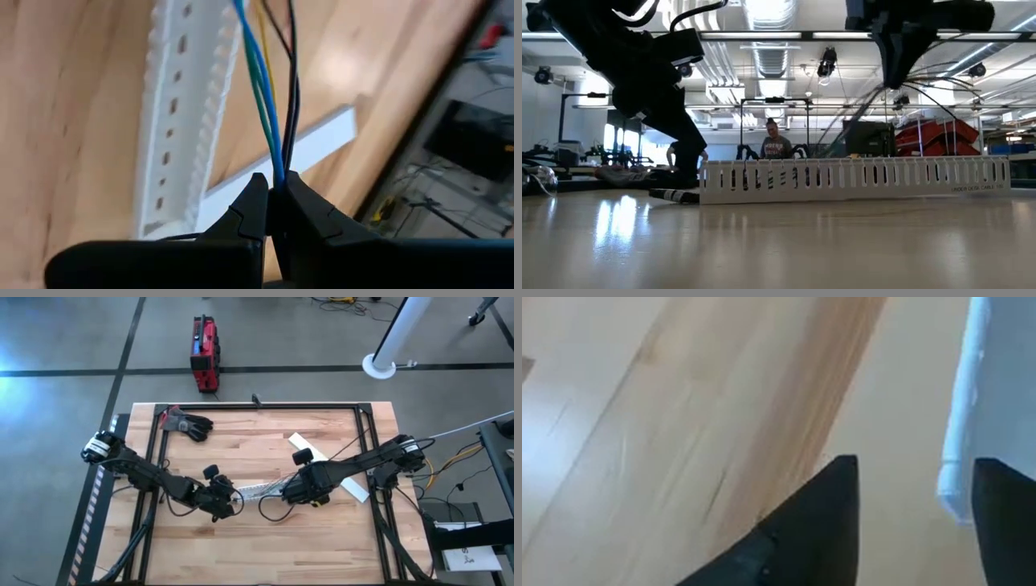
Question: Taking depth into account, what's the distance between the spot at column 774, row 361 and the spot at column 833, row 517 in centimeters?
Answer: 14.8 cm.

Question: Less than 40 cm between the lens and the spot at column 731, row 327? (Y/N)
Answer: Y.

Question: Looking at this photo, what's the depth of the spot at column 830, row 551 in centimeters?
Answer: 7.0 cm.

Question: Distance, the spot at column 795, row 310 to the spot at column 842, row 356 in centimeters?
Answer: 3.0 cm.

